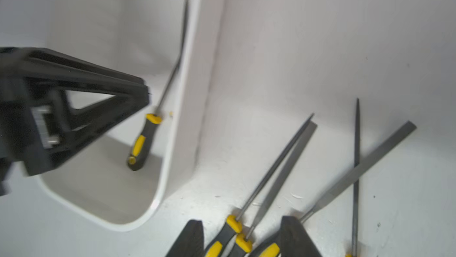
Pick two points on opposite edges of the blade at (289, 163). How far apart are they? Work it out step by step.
Real size ≈ 11.4 cm
Endpoints: (246, 238), (313, 123)
Size in the image = √((313 - 246)² + (238 - 123)²) = 133 px
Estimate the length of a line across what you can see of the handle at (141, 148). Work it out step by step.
Real size ≈ 6.2 cm
Endpoints: (132, 170), (156, 115)
Size in the image = √((156 - 132)² + (170 - 115)²) = 60 px
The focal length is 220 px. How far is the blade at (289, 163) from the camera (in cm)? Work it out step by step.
Depth = focal length · real size / size in the image = 220 · 11.4 / 133 = 18.9 cm
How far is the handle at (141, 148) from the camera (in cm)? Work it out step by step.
Depth = focal length · real size / size in the image = 220 · 6.2 / 60 = 22.7 cm
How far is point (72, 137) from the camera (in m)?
0.140
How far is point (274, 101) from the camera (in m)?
0.204
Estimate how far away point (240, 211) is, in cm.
20.4
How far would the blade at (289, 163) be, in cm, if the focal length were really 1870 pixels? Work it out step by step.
Depth = focal length · real size / size in the image = 1870 · 11.4 / 133 = 160.3 cm
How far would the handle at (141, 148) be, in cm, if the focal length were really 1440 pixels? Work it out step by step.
Depth = focal length · real size / size in the image = 1440 · 6.2 / 60 = 148.8 cm
